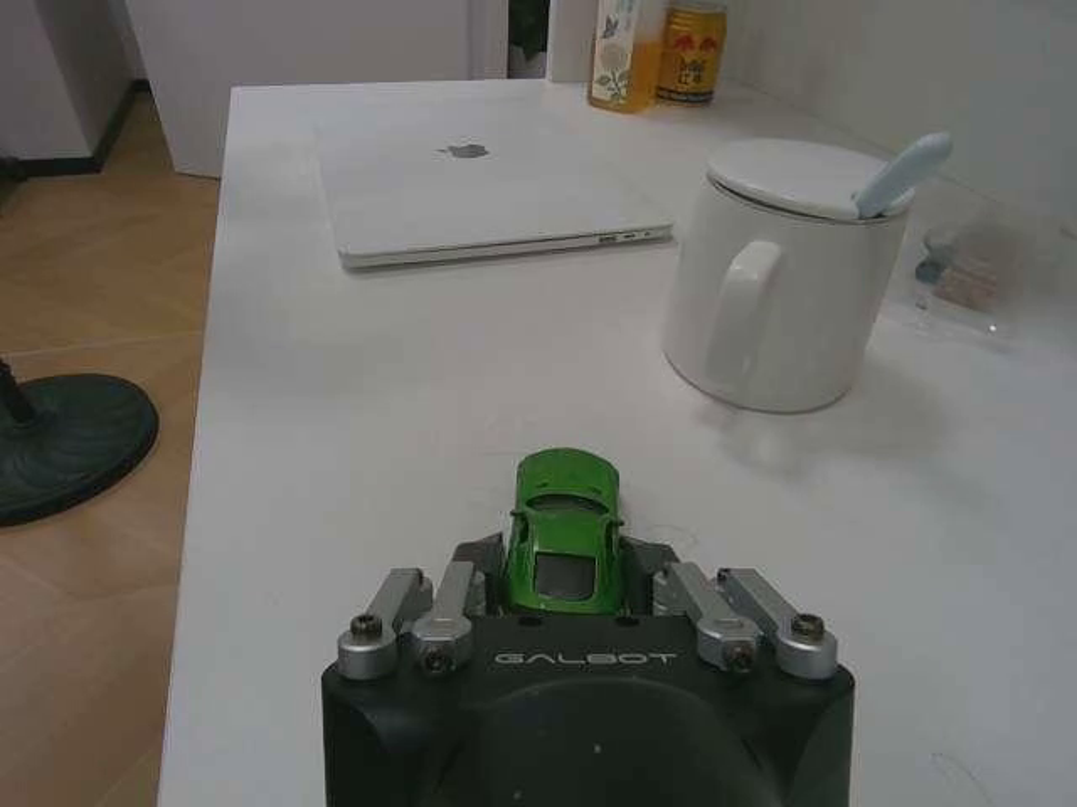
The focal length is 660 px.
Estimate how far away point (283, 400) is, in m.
0.28
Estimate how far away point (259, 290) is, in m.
0.35
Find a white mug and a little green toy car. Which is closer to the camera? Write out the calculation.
White mug: at (781, 279), depth ≈ 24.9 cm
Little green toy car: at (567, 520), depth ≈ 20.5 cm
Comparison: 20.5 < 24.9
Closer: little green toy car
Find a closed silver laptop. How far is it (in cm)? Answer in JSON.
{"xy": [488, 194], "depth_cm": 43.5}
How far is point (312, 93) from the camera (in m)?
0.65
